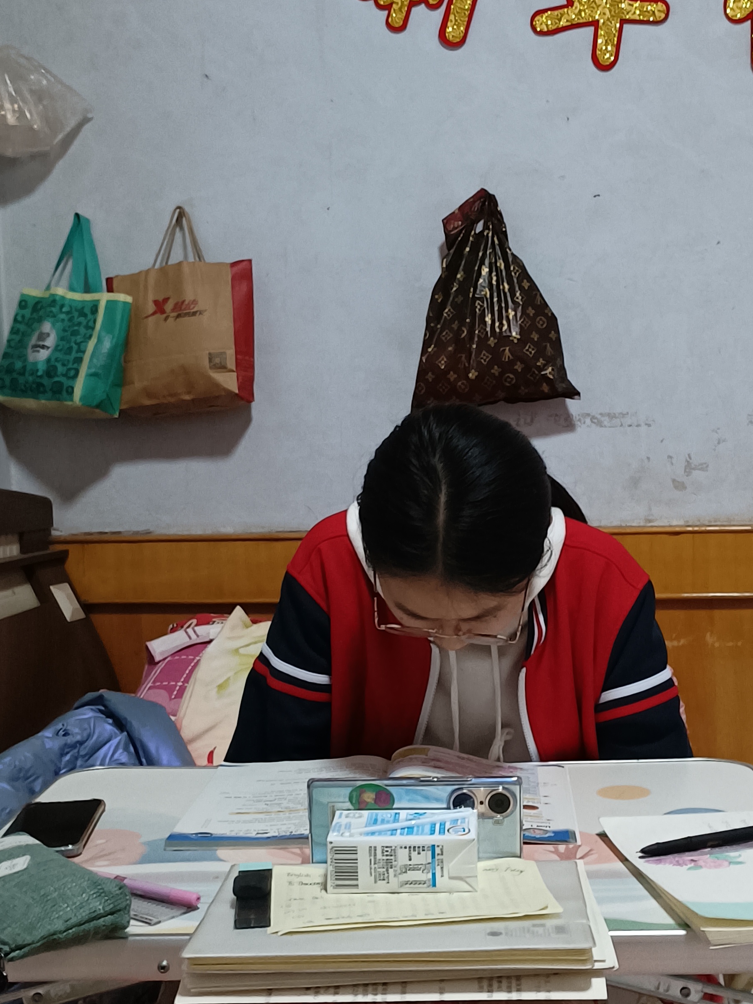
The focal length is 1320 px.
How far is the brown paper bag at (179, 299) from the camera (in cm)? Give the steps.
Edges: (179, 204), (179, 415)
Physical span ≈ 33.8 cm
Span in the image = 415 - 204 = 211 px
Distance = focal length · physical span / span in the image = 1320 · 33.8 / 211 = 211.5 cm
